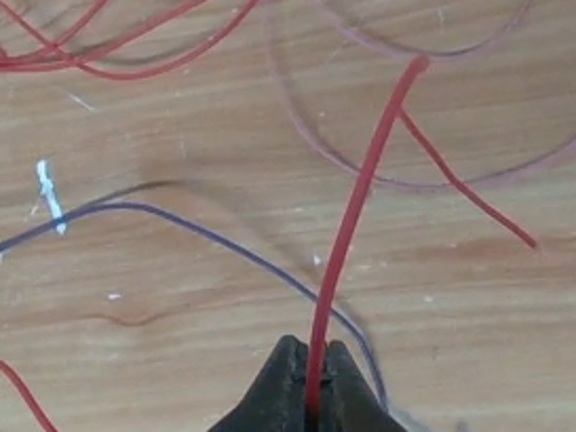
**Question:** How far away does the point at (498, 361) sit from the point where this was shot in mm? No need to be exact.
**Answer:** 249 mm

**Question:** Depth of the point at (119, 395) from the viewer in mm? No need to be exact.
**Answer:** 273 mm

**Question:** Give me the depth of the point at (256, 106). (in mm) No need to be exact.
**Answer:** 272 mm

